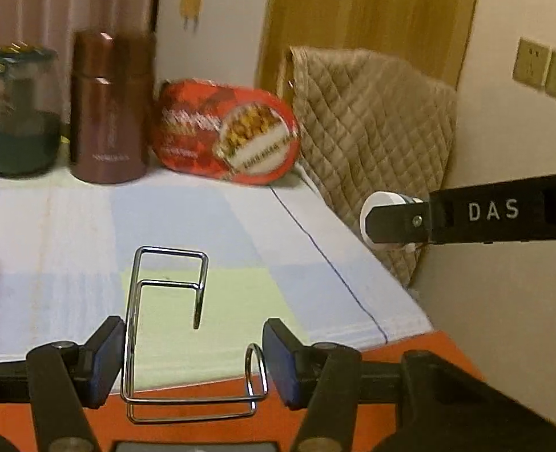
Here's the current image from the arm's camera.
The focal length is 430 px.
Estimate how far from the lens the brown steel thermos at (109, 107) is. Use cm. About 47.4 centimeters
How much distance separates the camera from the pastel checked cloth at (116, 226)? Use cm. About 44.2 centimeters
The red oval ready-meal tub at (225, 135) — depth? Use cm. About 57.1 centimeters
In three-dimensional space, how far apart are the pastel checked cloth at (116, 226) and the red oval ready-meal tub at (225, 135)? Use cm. About 20.8 centimeters
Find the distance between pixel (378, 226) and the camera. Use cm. About 18.2 centimeters
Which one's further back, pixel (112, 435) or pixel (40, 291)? Pixel (40, 291)
